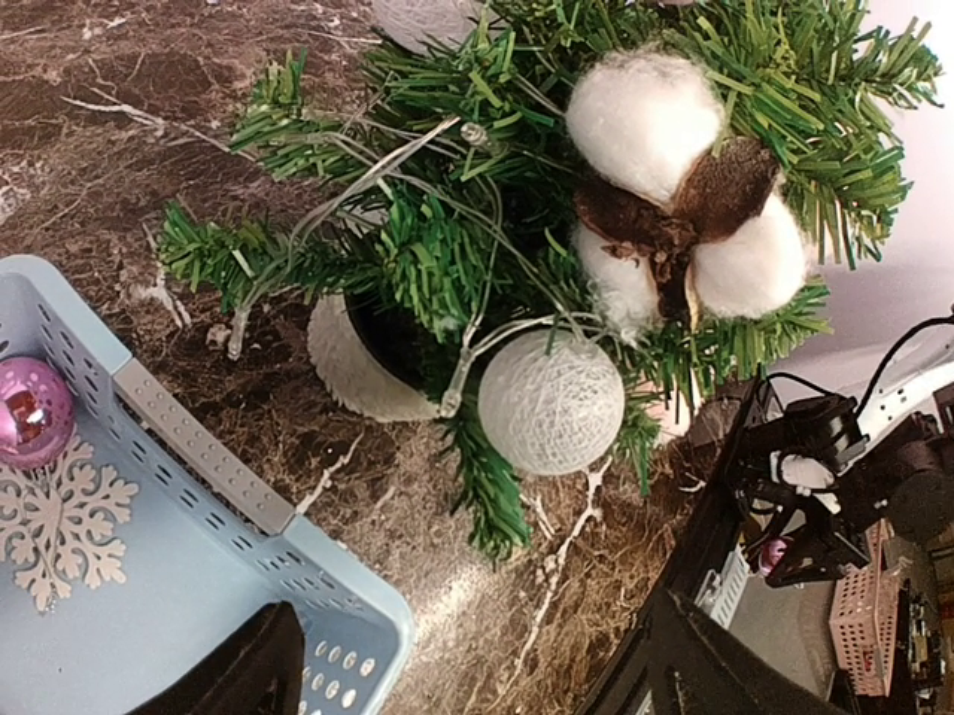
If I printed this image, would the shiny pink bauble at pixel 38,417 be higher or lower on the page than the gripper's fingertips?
Higher.

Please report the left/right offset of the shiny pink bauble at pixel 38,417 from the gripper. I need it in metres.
Left by 0.17 metres.

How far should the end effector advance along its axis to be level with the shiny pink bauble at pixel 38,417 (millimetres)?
About 69 millimetres.

